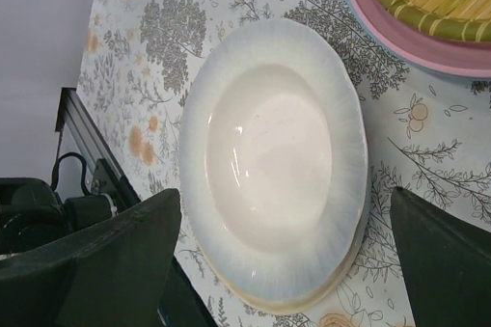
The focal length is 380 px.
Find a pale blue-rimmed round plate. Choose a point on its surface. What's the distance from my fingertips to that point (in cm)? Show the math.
Where the fingertips would meet: pixel (285, 196), depth ≈ 14.9 cm
Pale blue-rimmed round plate: pixel (270, 154), depth ≈ 28.2 cm
Ahead = object depth - fingertip depth = 28.2 - 14.9 = 13.3 cm
Right of the fingertips ≈ -1.2 cm
Down from the fingertips ≈ -1.4 cm
Straight-line distance = sqrt(ahead^2 + right^2 + down^2) = sqrt(13.3^2 + (-1.2)^2 + (-1.4)^2) = 13.4 cm
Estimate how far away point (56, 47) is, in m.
0.637
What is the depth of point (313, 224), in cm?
25.1
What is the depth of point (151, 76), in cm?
45.4
